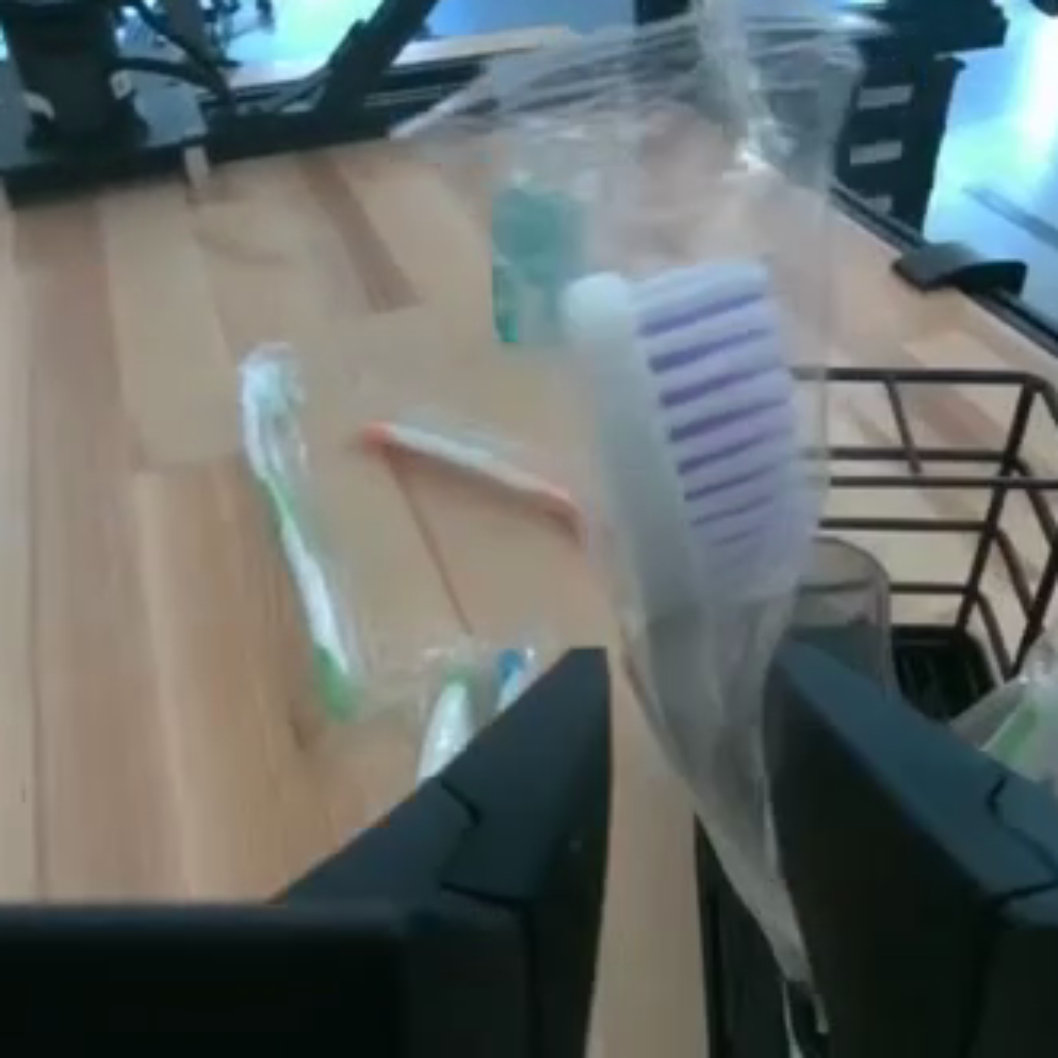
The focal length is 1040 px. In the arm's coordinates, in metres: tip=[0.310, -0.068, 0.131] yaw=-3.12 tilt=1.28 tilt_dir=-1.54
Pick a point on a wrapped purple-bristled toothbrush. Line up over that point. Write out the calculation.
Wrapped purple-bristled toothbrush: at (692, 433)
Where the gripper would land: (696, 673)
Offset right in the image ≈ -0.001 m
Offset up in the image ≈ 0.006 m
Image right, in the arm's axes = (cos(yaw), sin(yaw)) = (cos(-3.12), sin(-3.12)) = (-1.000, -0.022)
Image up, in the arm's axes = (-sin(yaw), cos(yaw)) = (0.022, -1.000)
Move = offset right × image right + offset up × image up = -0.001 × (-1.000, -0.022) + 0.006 × (0.022, -1.000) = (0.001, -0.006) m
New position = tip + move = (0.310, -0.068) + (0.001, -0.006) = (0.311, -0.074) m
Distance to move = √(0.001² + (-0.006)²) = 0.006 m
Already lined up (within 0.02 m)? 0.006 < 0.02, so yes
